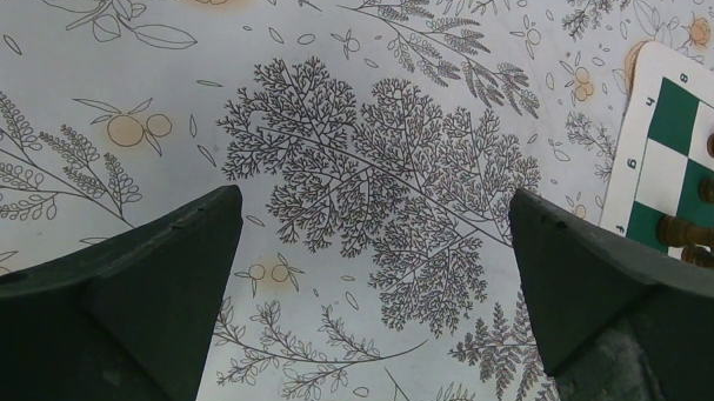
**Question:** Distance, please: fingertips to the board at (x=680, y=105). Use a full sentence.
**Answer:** Measured from the fingertips, the board is 222mm away.

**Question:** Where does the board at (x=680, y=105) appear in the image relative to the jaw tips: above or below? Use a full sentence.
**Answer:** The board at (x=680, y=105) appears above the jaw tips in the image.

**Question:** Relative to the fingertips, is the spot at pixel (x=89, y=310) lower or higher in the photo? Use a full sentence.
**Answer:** In the photo, the spot at pixel (x=89, y=310) appears lower than the fingertips.

